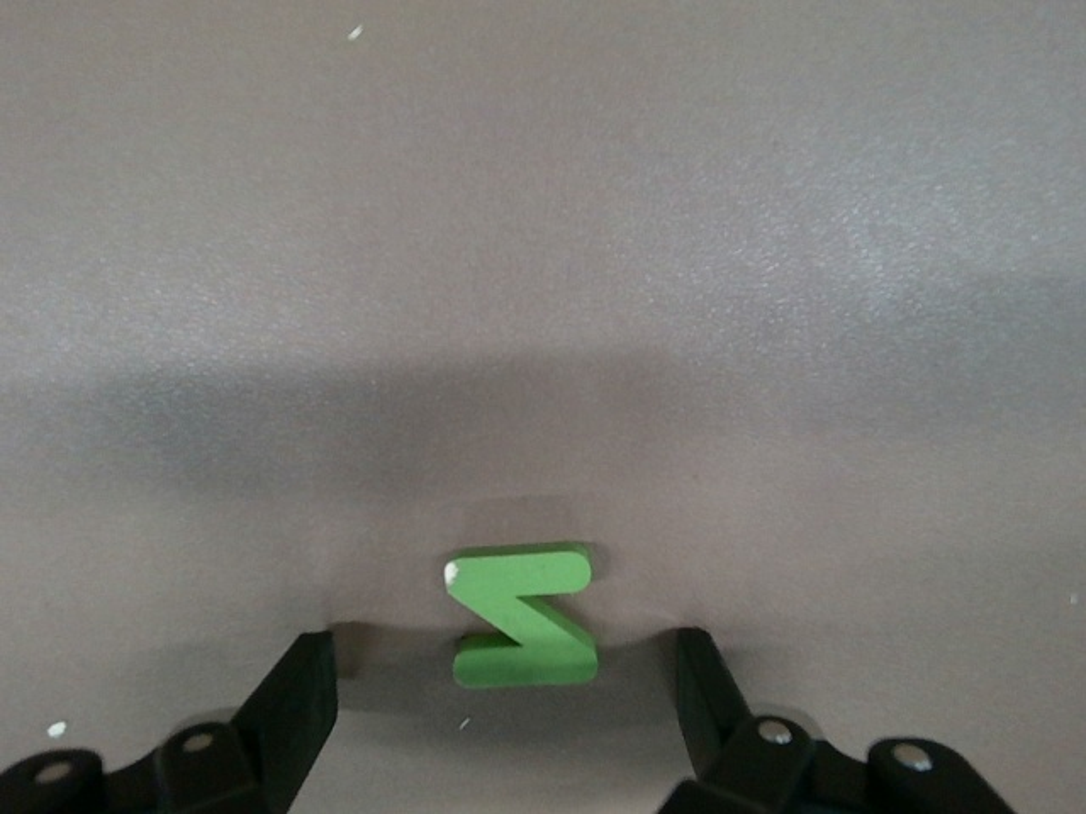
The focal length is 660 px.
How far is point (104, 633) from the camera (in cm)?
15.4
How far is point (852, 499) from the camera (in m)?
0.141
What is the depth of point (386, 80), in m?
0.138
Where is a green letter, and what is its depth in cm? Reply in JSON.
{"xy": [499, 584], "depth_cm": 13.9}
